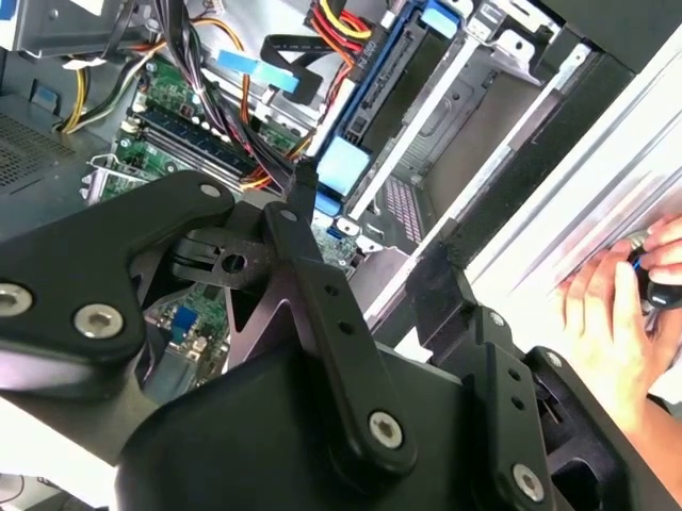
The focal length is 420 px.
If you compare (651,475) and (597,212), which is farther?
(597,212)

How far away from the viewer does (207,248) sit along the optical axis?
0.315 feet

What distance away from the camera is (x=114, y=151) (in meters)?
0.376

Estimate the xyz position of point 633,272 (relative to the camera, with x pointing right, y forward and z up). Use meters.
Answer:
(0.254, 0.362, -0.016)

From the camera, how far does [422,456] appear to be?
2.76 inches

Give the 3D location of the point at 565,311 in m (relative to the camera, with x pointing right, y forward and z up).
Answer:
(0.227, 0.422, -0.058)

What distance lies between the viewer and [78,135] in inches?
14.42

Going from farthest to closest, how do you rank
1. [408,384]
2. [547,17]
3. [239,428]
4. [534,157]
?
[534,157]
[547,17]
[408,384]
[239,428]

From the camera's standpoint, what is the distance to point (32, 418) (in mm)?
56

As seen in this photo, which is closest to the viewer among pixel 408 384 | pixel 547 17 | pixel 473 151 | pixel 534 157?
pixel 408 384

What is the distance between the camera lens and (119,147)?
0.369 m

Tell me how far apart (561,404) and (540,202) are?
325 mm

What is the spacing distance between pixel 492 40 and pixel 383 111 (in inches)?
2.30

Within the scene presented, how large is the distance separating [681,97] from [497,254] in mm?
193

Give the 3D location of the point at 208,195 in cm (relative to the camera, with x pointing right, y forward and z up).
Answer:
(-3.1, 10.0, 1.4)

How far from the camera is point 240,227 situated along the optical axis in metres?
0.105

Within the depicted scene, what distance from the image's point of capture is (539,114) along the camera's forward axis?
0.637 ft

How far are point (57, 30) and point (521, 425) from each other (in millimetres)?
279

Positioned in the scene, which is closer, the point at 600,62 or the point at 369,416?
the point at 369,416

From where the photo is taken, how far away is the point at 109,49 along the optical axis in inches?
10.45

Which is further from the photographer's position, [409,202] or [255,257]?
[409,202]

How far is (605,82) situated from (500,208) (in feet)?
0.226

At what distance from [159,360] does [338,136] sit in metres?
0.314
